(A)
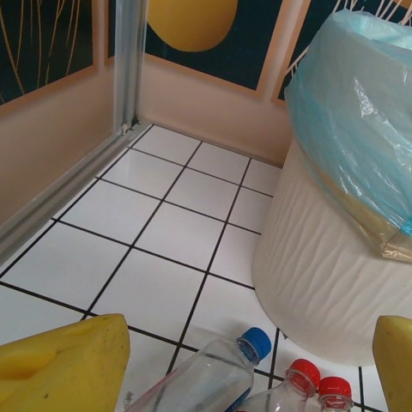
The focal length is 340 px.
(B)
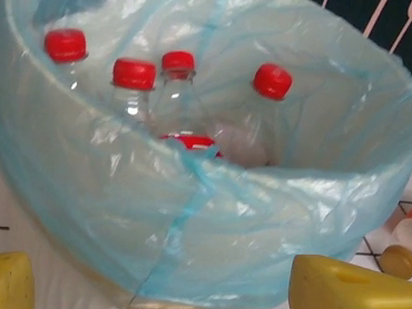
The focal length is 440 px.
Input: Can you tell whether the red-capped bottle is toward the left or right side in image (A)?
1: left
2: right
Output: 2: right
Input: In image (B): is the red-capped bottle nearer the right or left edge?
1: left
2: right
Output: 1: left
